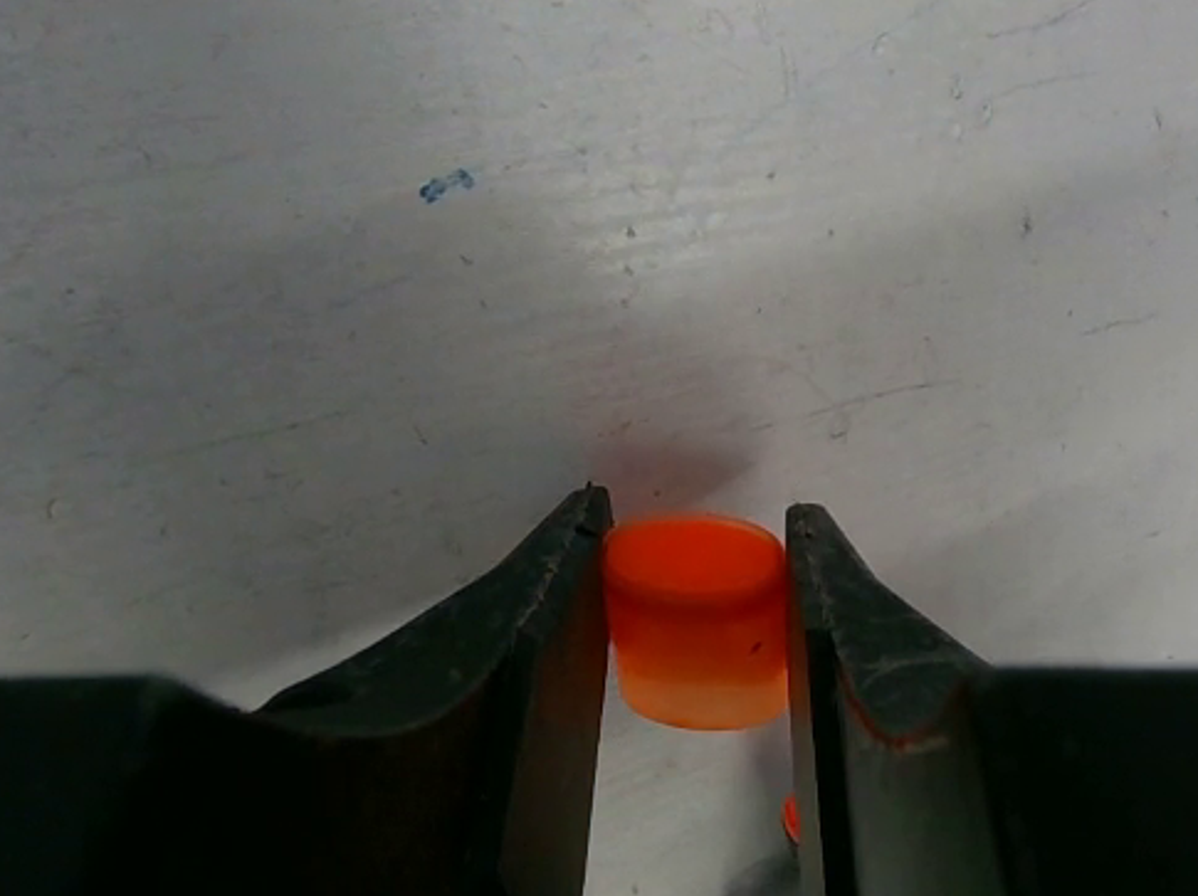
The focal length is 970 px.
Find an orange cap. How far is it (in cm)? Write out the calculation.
Pixel: (697, 581)
Endpoints: (695, 517), (695, 729)
Span in the image = 729 - 517 = 212 px
True span ≈ 3.1 cm
Depth = focal length * true span / span in the image = 970 * 3.1 / 212 = 14.2 cm
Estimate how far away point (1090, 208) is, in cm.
17.0
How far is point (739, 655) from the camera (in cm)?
13.9
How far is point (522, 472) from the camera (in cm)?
14.7
